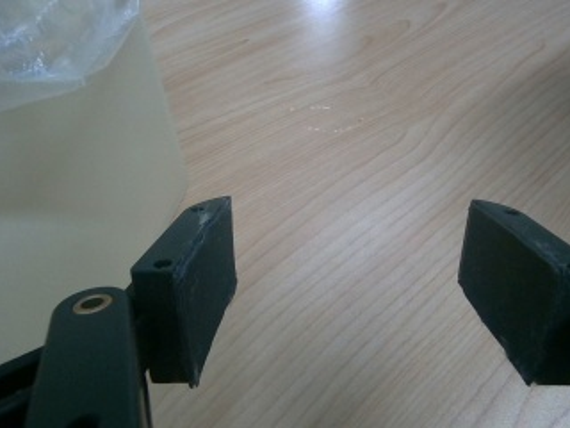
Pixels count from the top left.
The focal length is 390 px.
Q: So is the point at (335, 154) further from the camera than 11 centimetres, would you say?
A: Yep.
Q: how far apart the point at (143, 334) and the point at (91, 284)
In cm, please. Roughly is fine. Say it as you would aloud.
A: Eight centimetres.
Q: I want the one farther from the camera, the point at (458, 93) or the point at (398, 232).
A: The point at (458, 93).
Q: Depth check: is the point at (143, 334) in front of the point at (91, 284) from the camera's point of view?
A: Yep.
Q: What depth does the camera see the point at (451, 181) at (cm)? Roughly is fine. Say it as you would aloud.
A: Twenty centimetres.
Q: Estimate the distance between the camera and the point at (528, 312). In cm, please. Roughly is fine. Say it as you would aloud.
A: Seven centimetres.
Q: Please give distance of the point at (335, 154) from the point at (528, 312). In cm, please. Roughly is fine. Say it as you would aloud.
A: Fifteen centimetres.
